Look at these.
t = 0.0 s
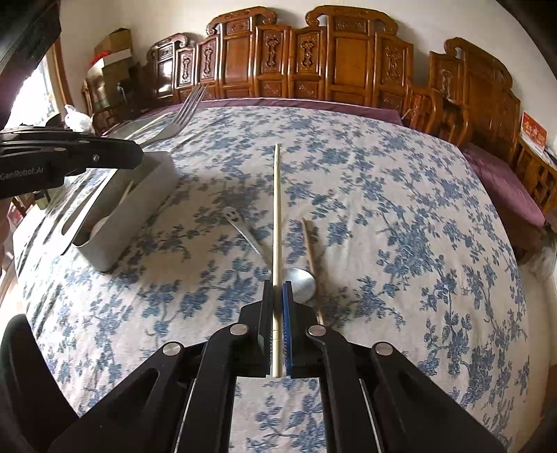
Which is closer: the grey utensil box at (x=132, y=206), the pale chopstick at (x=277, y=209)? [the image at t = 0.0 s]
the pale chopstick
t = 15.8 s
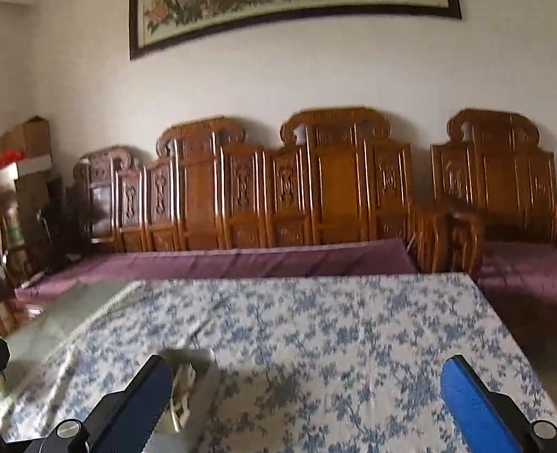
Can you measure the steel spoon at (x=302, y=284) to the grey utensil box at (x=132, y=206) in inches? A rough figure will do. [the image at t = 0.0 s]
9 inches
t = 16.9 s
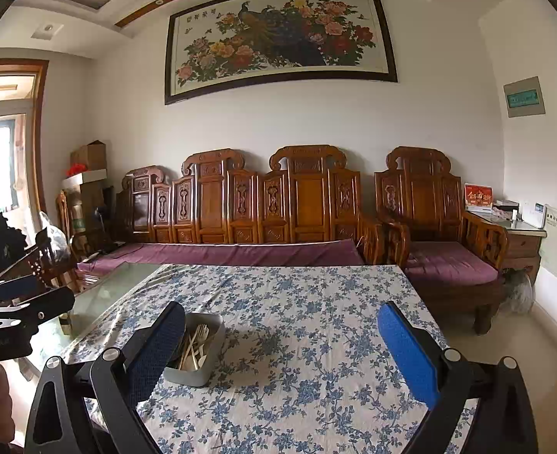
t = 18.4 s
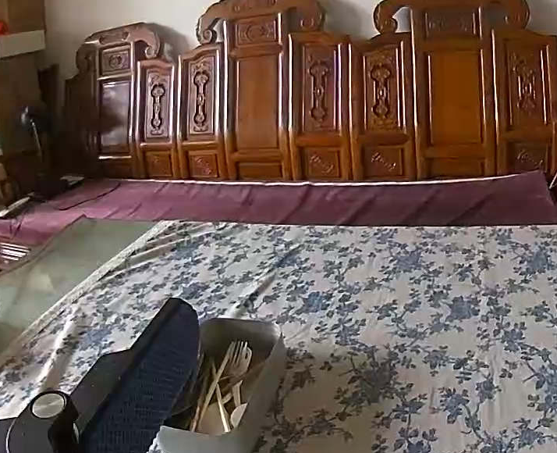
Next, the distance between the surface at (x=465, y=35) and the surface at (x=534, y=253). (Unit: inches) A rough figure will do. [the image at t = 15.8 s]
44 inches
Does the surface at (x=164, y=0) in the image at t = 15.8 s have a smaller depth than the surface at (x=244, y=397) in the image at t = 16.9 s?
no
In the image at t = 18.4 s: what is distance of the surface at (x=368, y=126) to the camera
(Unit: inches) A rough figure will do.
62 inches
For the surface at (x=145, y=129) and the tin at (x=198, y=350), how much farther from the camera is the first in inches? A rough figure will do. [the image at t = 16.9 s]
48 inches
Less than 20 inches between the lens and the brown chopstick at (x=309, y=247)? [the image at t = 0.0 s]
yes
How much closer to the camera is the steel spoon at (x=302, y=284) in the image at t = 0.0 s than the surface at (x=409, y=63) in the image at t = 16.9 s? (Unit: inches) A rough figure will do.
42 inches
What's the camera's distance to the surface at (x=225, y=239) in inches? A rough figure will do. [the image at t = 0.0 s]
9 inches
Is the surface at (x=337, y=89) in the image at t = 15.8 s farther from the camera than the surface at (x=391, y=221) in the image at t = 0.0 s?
yes
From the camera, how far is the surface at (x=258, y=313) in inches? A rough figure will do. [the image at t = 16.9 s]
26 inches
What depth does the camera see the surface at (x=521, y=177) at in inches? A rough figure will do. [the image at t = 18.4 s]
53 inches
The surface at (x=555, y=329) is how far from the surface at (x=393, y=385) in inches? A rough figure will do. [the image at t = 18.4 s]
10 inches
